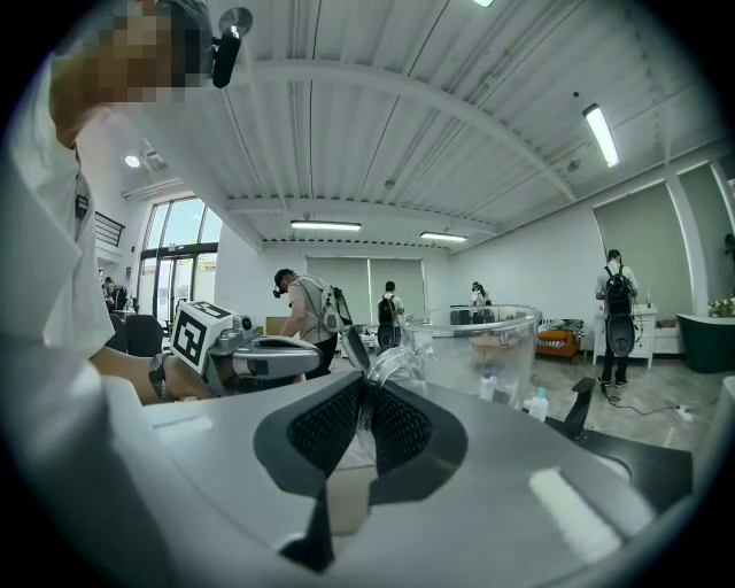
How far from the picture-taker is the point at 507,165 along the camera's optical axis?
5.505ft

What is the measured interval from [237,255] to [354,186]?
146.21 inches

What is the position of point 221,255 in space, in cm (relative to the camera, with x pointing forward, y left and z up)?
(382.2, 394.7, 84.5)

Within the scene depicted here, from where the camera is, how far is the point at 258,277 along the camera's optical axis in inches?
160.67

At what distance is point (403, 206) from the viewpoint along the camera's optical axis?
290.0cm

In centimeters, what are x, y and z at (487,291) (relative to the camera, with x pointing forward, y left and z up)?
(405.8, -319.8, -11.6)

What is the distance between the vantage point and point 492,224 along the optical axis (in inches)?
136.02

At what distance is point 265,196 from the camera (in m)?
2.31

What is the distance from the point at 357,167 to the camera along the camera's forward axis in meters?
1.95

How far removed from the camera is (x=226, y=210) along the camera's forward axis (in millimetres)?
2180

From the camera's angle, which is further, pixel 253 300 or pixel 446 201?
pixel 253 300

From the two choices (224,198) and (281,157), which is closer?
(281,157)

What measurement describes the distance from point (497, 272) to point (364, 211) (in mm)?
3601

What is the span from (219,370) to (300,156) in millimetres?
2322

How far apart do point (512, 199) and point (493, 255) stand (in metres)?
1.77

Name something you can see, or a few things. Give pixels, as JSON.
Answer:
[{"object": "pitcher", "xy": [479, 346]}]

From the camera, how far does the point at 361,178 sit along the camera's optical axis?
7.136ft

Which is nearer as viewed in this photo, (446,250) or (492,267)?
(492,267)
